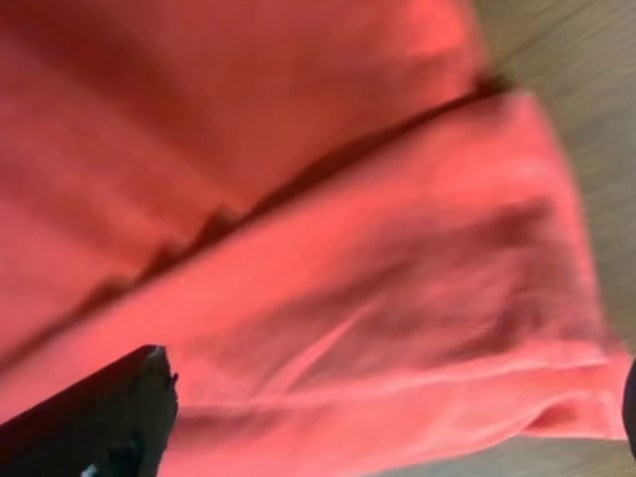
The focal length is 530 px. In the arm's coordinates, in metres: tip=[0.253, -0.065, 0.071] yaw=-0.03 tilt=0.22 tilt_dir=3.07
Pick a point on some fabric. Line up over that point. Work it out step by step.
Fabric: pixel (210, 171)
Spot straight below the gripper: (458, 183)
Error right in the image ≈ -0.088 m
Error up in the image ≈ -0.004 m
Image right, in the arm's axes = (cos(yaw), sin(yaw)) = (cos(-0.03), sin(-0.03)) = (1.000, -0.030)
Image up, in the arm's axes = (-sin(yaw), cos(yaw)) = (0.030, 1.000)
Move = error right × image right + error up × image up = -0.088 × (1.000, -0.030) + (-0.004) × (0.030, 1.000) = (-0.088, -0.001) m
Target = tip + move = (0.253, -0.065) + (-0.088, -0.001) = (0.165, -0.066) m
Distance to move = √((-0.088)² + (-0.001)²) = 0.088 m
Already lined up (within 0.02 m)? 0.088 ≥ 0.02, so no
